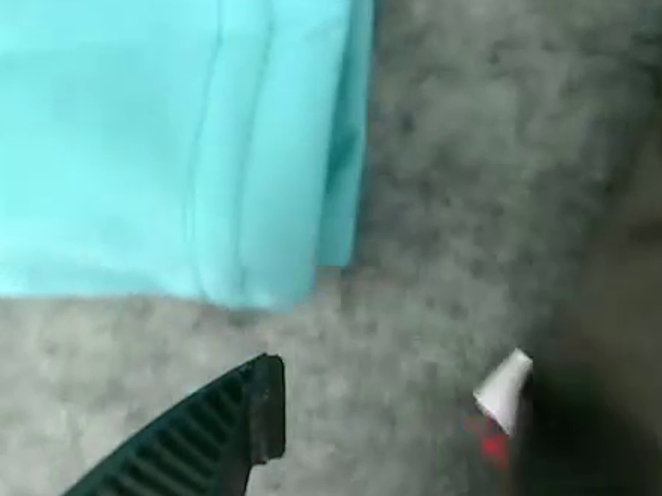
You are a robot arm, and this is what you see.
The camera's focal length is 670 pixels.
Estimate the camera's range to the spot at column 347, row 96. It's roughly 4.2 in from the lens.
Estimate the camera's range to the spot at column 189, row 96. It's roughly 4.3 in from the lens.
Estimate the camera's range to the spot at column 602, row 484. It's roughly 3.7 in from the lens.
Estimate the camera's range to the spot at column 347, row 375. It's roughly 5.7 in from the lens.
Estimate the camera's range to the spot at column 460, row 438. It's roughly 5.9 in from the lens.
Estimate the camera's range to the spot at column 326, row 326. It's roughly 5.4 in from the lens.
